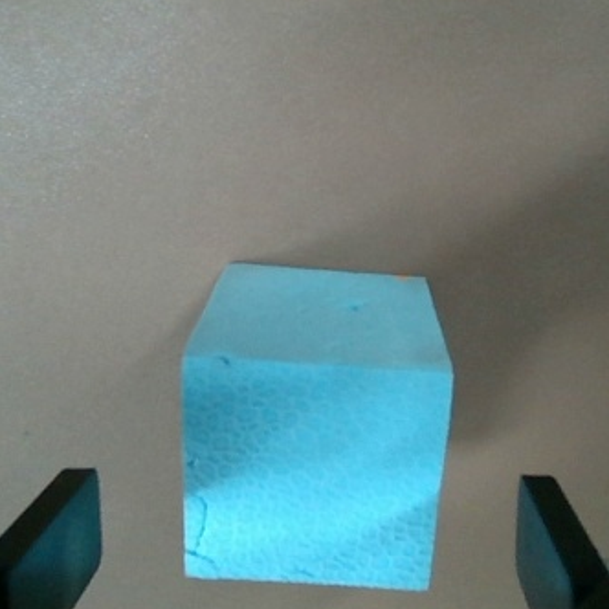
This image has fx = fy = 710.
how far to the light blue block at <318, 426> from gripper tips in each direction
0.2 centimeters to the right, 2.3 centimeters up, 0.7 centimeters back.
